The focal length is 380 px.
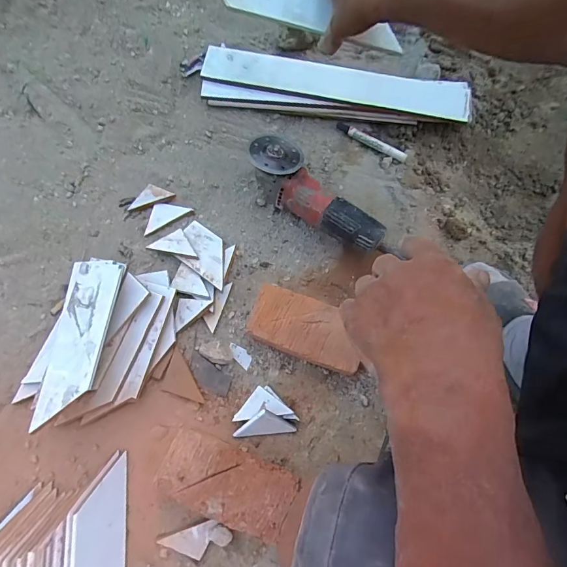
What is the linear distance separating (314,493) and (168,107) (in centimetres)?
75.2

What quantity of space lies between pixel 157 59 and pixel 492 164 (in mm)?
687

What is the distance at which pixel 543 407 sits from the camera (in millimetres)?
447

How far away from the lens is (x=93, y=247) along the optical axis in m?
0.67

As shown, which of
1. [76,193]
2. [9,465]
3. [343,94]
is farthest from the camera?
[343,94]

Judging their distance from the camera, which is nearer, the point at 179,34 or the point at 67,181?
the point at 67,181

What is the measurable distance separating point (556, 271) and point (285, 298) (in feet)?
1.13

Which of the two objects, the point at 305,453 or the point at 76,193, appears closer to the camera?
the point at 305,453

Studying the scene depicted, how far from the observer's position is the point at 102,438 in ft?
1.83

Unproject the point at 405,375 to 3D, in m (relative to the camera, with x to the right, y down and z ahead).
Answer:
(0.061, 0.047, 0.186)

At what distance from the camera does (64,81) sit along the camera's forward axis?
75.3 centimetres

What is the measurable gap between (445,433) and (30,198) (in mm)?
777

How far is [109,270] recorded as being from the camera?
55.0 centimetres

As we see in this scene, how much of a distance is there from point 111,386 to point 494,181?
0.78 metres

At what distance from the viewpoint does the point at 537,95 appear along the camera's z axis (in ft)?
2.65

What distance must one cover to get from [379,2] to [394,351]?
430mm

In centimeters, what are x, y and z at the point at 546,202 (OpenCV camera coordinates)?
(50.0, -14.8, 74.7)

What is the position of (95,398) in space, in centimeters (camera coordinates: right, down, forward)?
(-28.3, 17.5, 54.6)

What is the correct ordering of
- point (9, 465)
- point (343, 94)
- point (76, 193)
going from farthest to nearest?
point (343, 94), point (76, 193), point (9, 465)

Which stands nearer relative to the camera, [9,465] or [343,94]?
[9,465]

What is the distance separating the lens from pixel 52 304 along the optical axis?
2.075 feet

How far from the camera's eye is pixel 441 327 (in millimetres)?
193

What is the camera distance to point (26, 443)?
0.56m
